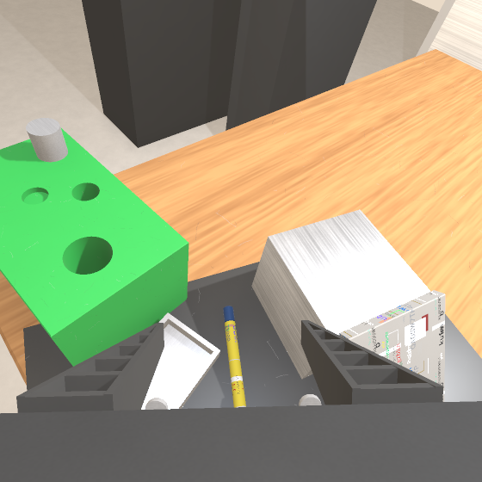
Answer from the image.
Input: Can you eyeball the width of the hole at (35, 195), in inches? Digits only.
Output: 0.6
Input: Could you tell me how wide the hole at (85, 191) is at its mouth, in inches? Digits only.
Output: 0.6
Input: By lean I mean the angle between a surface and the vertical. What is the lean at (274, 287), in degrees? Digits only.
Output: 0
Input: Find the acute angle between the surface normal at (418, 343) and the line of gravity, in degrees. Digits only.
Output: 50
